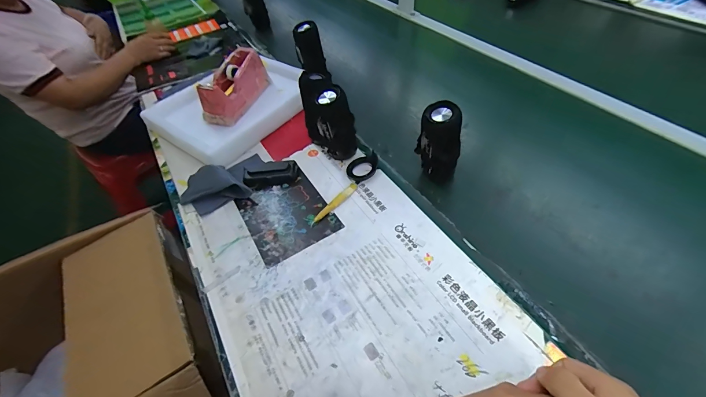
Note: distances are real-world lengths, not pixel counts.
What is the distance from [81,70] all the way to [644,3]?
1911 millimetres

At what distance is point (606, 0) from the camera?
111.4cm

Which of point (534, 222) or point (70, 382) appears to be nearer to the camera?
point (534, 222)

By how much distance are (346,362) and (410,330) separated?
94 mm

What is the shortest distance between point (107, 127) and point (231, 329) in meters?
1.16

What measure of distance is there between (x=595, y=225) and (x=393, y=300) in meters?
0.36

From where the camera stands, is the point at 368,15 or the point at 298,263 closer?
the point at 298,263

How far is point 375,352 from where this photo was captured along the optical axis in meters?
0.43

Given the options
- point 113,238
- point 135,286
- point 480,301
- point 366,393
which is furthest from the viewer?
point 135,286

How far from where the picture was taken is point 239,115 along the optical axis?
2.546 feet

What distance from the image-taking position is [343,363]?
0.42m

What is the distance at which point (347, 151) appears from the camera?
2.151 ft

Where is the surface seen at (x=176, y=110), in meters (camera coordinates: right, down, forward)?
(-0.447, -0.224, 0.821)

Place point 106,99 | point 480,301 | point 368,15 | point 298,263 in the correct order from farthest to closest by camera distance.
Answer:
1. point 368,15
2. point 106,99
3. point 298,263
4. point 480,301

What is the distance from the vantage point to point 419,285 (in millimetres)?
482

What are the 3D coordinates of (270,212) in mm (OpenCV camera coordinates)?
(-152, 26, 598)

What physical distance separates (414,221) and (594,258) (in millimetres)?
275

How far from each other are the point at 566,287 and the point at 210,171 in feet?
2.14

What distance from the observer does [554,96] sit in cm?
78.9

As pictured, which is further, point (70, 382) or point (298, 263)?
point (70, 382)

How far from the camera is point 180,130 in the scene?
0.79 m

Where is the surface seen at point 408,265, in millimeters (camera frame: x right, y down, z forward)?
(86, 105, 503)

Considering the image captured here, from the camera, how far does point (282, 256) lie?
537mm
